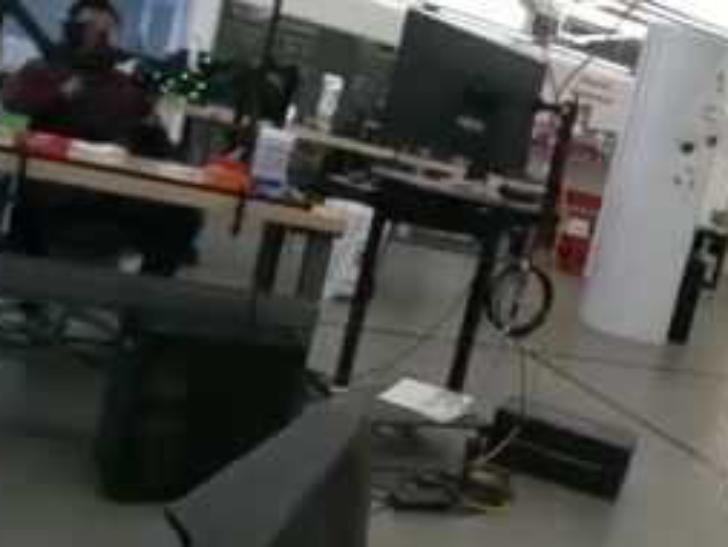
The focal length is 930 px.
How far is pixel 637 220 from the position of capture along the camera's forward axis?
417.9cm

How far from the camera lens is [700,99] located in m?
4.074

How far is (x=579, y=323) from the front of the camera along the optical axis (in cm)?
420.8

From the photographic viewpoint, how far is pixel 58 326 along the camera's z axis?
116.24 inches

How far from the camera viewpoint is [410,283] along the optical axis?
4125 millimetres

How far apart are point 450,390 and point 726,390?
4.534 ft

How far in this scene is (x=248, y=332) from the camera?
2.468 metres

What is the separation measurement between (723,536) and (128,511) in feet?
5.136

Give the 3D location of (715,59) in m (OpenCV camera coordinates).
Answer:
(1.584, -0.968, 4.044)

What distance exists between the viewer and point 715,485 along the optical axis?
2.797 m

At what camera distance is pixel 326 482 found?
85 mm

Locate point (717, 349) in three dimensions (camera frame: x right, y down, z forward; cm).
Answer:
(164.9, 35.5, 417.7)

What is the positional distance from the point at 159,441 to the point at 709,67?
9.823ft

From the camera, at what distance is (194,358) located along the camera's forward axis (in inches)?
92.74

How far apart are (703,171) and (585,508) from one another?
2.197m

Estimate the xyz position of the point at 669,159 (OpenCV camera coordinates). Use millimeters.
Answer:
(1395, -520, 4126)
